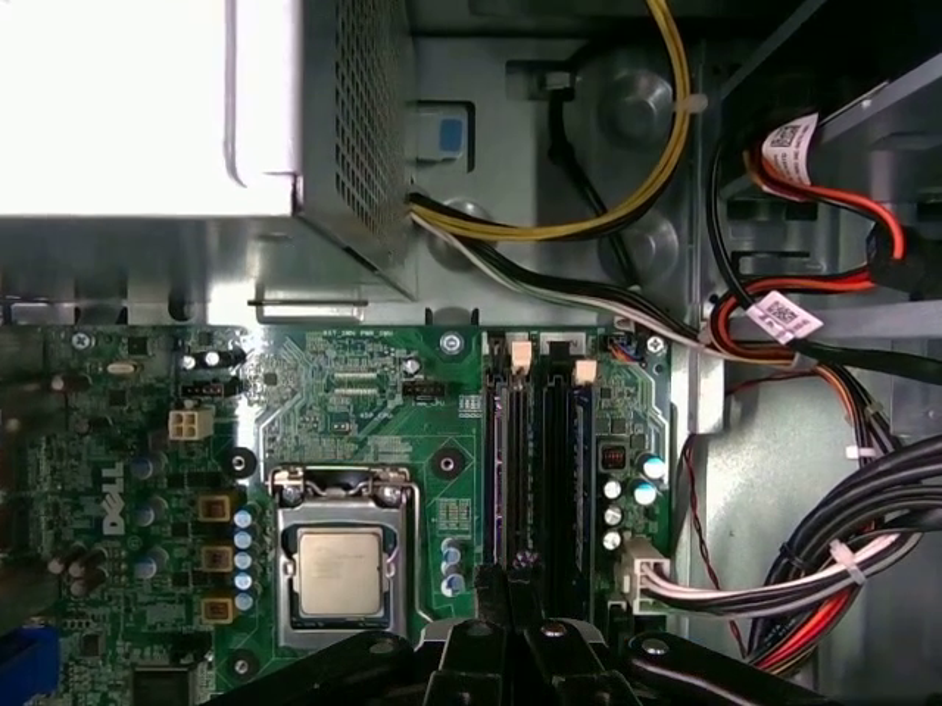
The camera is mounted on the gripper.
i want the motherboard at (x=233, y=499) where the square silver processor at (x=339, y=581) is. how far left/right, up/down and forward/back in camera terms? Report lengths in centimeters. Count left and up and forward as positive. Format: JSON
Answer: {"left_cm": -3.8, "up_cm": -2.9, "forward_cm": 0.0}
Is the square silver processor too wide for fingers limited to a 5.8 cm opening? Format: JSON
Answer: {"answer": false}
